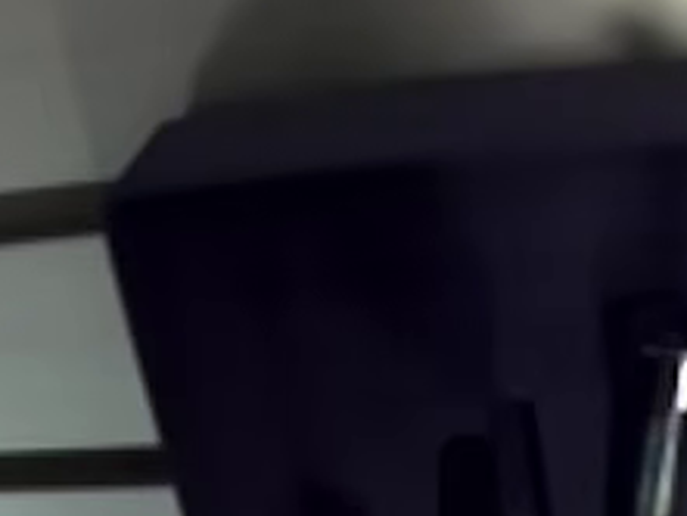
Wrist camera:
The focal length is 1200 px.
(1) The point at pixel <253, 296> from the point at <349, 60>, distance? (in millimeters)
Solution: roughly 39 mm
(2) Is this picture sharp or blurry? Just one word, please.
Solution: Blurry
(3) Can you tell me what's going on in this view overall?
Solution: A large, very dark, box-like shape with a bluish-purple tint fills most of the view, set against a pale grey background. Two dark horizontal bands run in from the left side, and something shiny catches the light at the right edge. It's hard to say exactly what the dark object is.
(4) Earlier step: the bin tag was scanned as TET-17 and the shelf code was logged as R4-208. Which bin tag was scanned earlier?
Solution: The bin tag was TET-17.
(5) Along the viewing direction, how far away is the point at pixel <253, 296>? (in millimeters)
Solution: roughly 184 mm
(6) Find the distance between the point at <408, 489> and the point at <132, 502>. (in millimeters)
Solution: roughly 53 mm
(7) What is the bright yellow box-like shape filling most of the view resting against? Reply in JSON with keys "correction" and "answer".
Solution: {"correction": "The large box-like shape is very dark, nearly black with a purplish tint, not bright yellow.", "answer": "It appears in front of a pale grey background with dark bands, but what it rests against isn't clear."}
